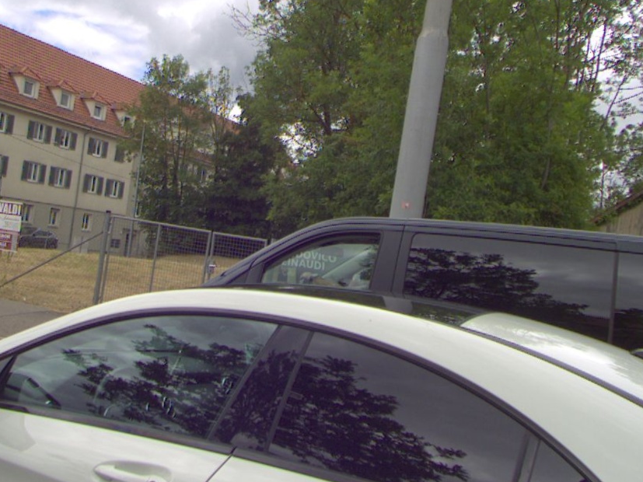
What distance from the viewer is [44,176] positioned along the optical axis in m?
54.8

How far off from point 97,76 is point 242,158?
25532 mm

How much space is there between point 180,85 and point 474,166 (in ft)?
110

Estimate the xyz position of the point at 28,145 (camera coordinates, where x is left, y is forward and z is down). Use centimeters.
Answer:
(2107, 5289, -661)

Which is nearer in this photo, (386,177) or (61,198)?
(386,177)

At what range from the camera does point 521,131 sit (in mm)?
13503

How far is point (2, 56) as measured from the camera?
174 ft

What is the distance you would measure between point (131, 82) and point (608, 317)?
69.6 metres

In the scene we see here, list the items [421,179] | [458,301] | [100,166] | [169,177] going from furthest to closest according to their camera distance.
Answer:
[100,166], [169,177], [421,179], [458,301]

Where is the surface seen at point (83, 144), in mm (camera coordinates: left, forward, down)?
(18688, 58366, -7309)

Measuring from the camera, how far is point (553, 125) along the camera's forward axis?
41.8 ft

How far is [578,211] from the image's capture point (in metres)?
13.2

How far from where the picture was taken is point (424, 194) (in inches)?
388

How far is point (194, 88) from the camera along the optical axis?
42484 mm

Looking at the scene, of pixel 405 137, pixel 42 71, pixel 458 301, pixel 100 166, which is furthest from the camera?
pixel 100 166

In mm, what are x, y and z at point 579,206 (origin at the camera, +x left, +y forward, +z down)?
(-4457, 14174, -578)

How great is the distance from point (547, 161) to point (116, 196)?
54.8 metres

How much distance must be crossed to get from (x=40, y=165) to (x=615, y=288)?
55214 millimetres

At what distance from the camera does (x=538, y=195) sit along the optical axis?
12.3 m

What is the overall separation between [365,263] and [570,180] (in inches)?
303

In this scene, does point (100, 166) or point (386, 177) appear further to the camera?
point (100, 166)

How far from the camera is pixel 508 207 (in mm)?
12167

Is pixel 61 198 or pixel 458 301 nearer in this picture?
pixel 458 301
